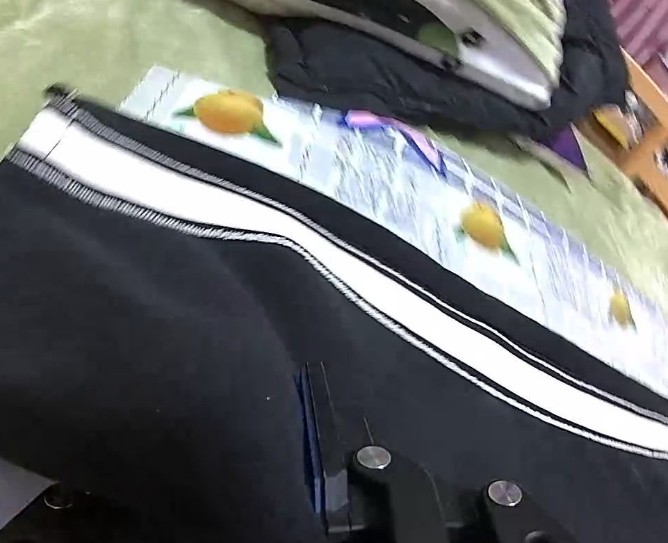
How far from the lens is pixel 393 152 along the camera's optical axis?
0.38 meters

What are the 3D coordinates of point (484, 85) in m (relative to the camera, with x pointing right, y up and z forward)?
(0.188, 0.221, 0.462)

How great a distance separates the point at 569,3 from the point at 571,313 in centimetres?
57.6

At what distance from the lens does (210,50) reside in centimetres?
36.6

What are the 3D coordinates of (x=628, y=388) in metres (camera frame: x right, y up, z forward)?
(0.227, -0.087, 0.261)

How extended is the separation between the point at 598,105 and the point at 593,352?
431 mm

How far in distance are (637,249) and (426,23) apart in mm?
588

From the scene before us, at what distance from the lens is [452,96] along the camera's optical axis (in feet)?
1.48

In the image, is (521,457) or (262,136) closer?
(521,457)

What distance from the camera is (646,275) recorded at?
2.034 feet

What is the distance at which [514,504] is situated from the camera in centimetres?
6.8

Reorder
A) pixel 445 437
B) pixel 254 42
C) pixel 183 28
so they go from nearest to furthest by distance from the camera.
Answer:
pixel 445 437 → pixel 183 28 → pixel 254 42

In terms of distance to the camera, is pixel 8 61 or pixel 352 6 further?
pixel 352 6

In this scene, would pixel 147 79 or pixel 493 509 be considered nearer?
pixel 493 509

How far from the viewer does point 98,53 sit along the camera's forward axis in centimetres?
28.8

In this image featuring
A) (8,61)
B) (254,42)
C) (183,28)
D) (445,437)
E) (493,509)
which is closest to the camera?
(493,509)

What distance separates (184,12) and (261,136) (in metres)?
0.24

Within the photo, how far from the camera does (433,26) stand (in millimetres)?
403

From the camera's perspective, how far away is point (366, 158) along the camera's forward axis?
354mm

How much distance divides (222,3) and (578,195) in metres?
0.61

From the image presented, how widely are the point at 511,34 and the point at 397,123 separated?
18.0cm

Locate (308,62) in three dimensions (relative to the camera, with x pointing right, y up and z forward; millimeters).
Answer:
(-21, 206, 388)

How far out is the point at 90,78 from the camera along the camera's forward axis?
0.27 m
